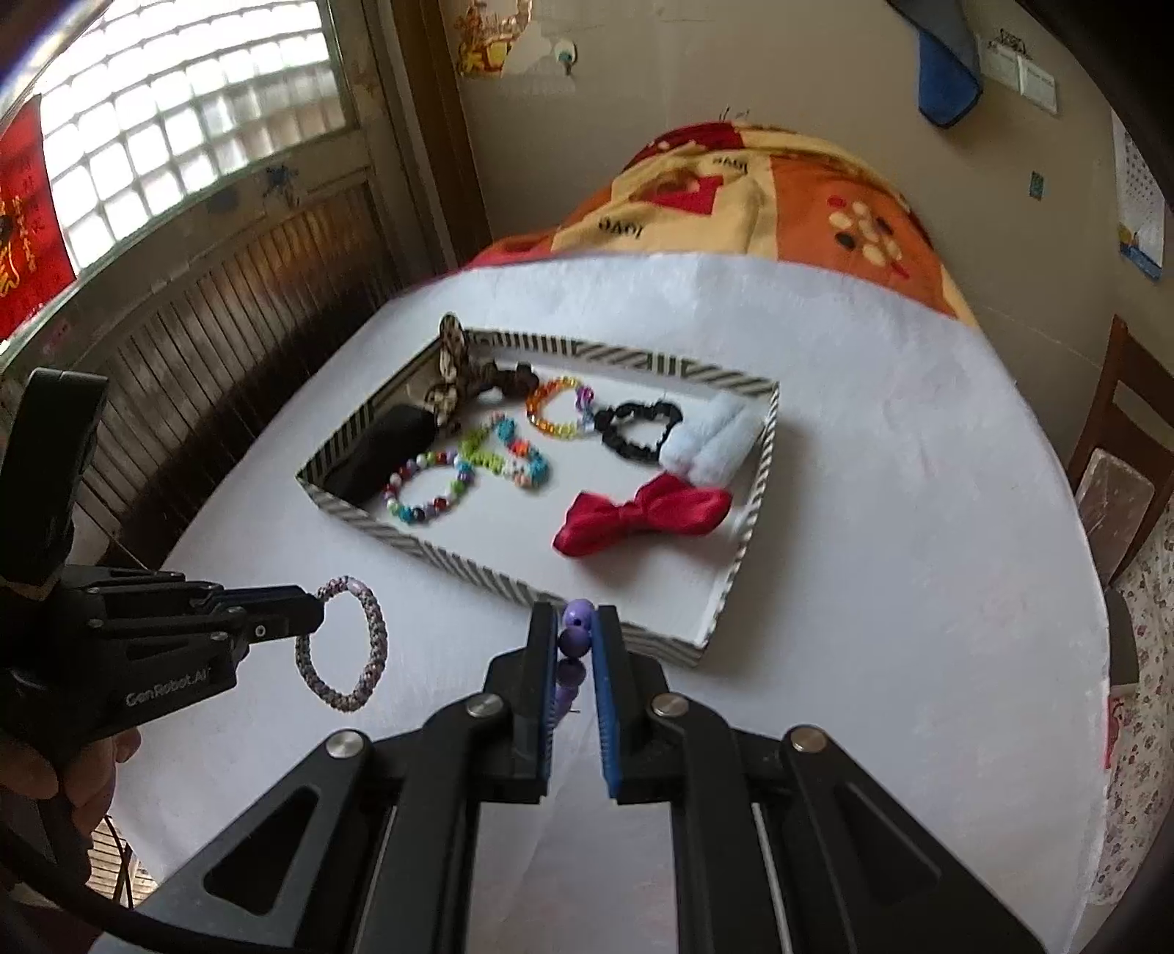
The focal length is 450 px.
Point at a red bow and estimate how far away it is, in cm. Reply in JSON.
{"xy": [666, 505], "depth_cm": 26.8}
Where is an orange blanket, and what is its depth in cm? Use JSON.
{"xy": [715, 187], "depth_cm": 46.7}
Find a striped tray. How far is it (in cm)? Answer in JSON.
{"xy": [679, 643], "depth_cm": 20.5}
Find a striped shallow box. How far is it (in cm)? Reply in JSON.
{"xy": [666, 365], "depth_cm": 35.7}
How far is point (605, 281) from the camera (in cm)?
43.5
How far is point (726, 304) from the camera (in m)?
0.383
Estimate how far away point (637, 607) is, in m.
0.256
